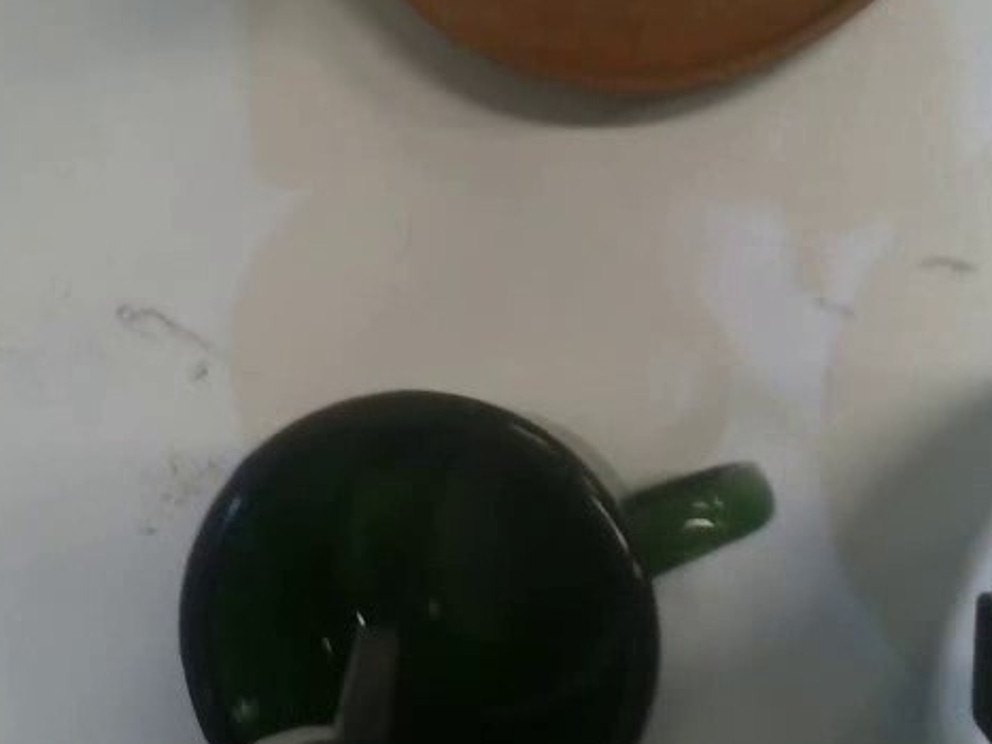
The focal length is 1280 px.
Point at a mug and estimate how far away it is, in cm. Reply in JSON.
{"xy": [434, 517], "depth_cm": 30.0}
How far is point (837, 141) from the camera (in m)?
0.289
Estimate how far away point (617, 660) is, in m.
0.241
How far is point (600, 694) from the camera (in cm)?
25.0
